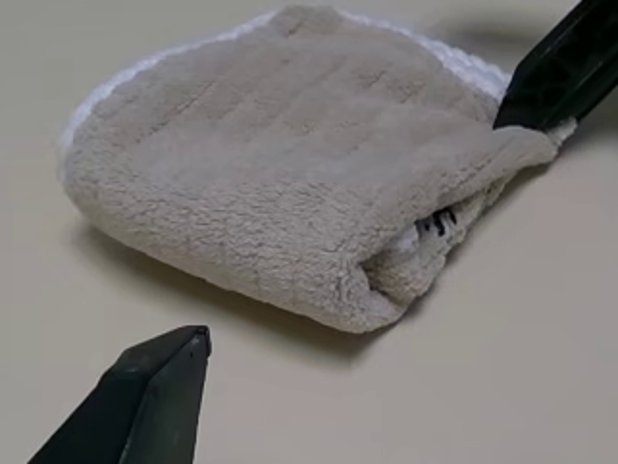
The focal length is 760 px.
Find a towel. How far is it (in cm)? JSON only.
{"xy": [301, 158], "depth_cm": 25.3}
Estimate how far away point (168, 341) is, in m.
0.110
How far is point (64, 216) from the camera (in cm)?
29.2
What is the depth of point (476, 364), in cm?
22.8
